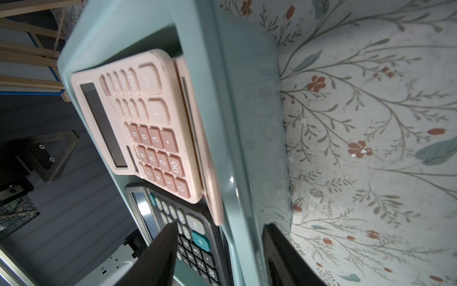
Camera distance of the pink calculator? Approximately 0.128 meters.
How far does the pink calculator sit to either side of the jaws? 0.069 meters left.
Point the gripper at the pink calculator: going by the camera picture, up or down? Up.
